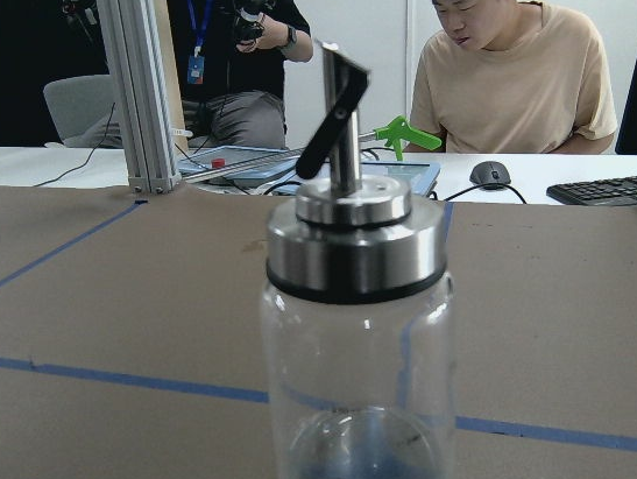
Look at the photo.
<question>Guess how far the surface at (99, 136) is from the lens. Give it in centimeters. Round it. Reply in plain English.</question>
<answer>Looking through the camera, the surface at (99, 136) is about 165cm away.</answer>
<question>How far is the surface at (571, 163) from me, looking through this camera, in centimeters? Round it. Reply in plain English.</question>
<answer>The surface at (571, 163) sits 117cm from the camera.</answer>
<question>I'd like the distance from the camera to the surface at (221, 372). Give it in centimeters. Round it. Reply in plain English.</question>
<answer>The distance between the lens and the surface at (221, 372) is 36cm.</answer>
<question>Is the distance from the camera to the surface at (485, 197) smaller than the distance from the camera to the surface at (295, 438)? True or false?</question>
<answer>False.</answer>
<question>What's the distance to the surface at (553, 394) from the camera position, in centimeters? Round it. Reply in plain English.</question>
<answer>In camera coordinates, the surface at (553, 394) has a depth of 32cm.</answer>
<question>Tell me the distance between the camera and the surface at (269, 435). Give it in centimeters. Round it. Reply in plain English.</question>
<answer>The z-distance from the camera to the surface at (269, 435) is 31cm.</answer>
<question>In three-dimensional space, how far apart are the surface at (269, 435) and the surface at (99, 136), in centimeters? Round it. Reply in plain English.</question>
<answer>distance from the surface at (269, 435) to the surface at (99, 136) is roughly 154cm</answer>
